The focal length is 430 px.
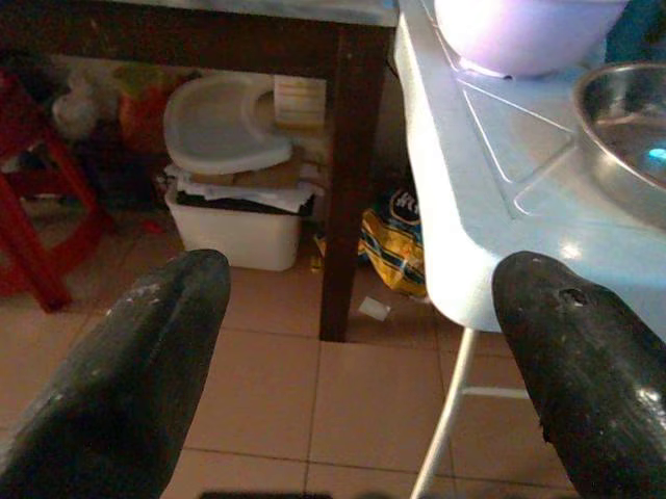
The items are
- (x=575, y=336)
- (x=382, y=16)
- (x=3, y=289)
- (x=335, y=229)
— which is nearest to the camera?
(x=575, y=336)

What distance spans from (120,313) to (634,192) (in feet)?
0.721

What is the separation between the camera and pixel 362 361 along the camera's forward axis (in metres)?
0.940

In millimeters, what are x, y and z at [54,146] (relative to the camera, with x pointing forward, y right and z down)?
(919, -615, -225)

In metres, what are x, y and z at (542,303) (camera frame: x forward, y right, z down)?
(0.080, 0.039, 0.010)

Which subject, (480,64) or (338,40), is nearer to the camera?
(480,64)

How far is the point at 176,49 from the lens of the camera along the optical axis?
54.0 cm

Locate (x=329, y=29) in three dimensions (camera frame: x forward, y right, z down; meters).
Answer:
(0.507, -0.009, -0.264)

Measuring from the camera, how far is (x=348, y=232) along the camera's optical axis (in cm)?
74.3

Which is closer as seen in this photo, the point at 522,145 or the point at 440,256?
the point at 440,256

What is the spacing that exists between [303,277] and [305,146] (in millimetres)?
334

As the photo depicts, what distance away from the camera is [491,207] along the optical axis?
203mm

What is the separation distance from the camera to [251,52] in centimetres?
53.7

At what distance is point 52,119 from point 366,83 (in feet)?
2.956

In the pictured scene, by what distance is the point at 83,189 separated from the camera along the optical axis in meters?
1.020

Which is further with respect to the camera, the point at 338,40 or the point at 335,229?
the point at 335,229

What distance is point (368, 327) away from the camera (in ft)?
3.289

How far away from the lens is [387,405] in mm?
869

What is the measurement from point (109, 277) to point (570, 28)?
3.612ft

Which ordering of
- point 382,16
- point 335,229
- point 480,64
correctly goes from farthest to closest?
1. point 335,229
2. point 382,16
3. point 480,64

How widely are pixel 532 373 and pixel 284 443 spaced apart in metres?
0.822

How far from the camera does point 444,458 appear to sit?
79.8cm

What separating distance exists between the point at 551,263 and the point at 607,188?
153 millimetres
